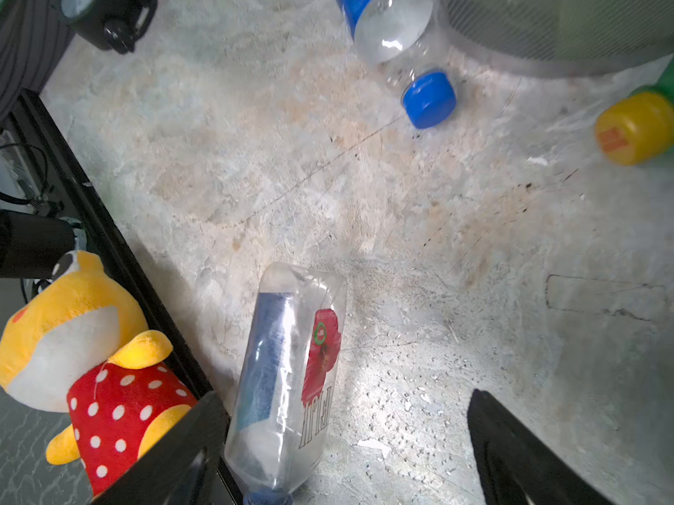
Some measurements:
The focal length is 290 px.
Figure out whether the green bottle at [633, 134] lies left or right of the hand. Answer in a sentence.
Pretty sure it's right.

distance camera the green bottle at [633, 134]
I need it in cm. A rough figure will do. Answer in a sentence.
The green bottle at [633, 134] sits about 13 centimetres away.

